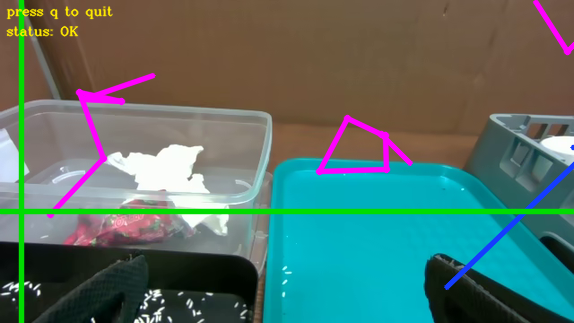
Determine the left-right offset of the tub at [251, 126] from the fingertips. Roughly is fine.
The lateral move that lines the hand up with the tub at [251, 126] is 2 in to the left.
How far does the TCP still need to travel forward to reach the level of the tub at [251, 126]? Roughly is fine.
Projected onto the approach axis, the distance from the fingertips to the tub at [251, 126] comes to 11 in.
